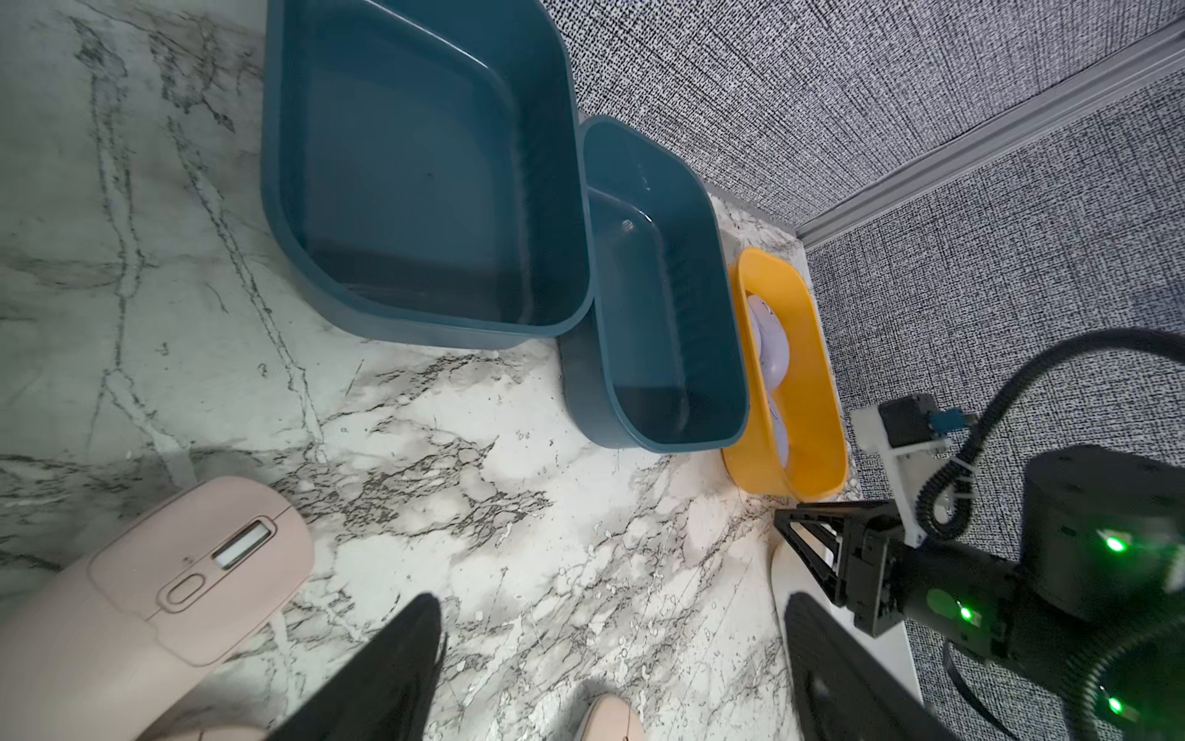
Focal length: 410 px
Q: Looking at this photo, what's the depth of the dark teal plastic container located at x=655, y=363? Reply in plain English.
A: The camera is 14.7 inches from the dark teal plastic container located at x=655, y=363.
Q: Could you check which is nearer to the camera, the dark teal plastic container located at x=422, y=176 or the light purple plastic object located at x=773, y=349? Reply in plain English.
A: That's the dark teal plastic container.
